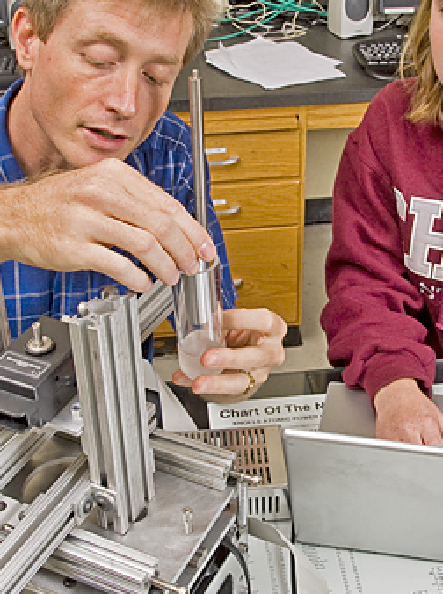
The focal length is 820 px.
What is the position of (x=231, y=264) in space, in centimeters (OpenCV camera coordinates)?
(3, -10, 266)

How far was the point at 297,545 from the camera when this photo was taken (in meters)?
0.98

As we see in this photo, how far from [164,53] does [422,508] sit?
2.30 feet

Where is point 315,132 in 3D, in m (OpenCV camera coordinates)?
(0.37, -0.64, 3.23)

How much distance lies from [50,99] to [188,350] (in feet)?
1.49

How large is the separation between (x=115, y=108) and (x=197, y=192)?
37cm

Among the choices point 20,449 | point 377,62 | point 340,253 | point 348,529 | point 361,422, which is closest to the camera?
point 20,449

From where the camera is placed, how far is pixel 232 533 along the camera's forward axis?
86cm

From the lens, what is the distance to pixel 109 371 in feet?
2.31

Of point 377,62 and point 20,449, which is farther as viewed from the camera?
point 377,62

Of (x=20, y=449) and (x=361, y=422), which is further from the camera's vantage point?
(x=361, y=422)

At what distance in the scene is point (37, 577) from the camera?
767mm

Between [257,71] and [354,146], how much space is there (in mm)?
1083

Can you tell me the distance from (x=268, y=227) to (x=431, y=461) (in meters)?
1.83

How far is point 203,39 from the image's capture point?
1.31 m

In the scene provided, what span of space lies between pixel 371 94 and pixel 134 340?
5.96 ft

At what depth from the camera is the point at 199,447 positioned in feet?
2.79

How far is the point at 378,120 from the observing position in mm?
1428

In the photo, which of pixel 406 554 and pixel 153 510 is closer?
pixel 153 510

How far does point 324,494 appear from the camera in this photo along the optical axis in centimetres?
91

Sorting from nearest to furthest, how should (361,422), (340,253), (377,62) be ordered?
(361,422), (340,253), (377,62)

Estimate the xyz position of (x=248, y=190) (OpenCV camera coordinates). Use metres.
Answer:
(0.08, -0.32, 2.53)

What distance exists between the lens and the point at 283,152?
8.10 ft
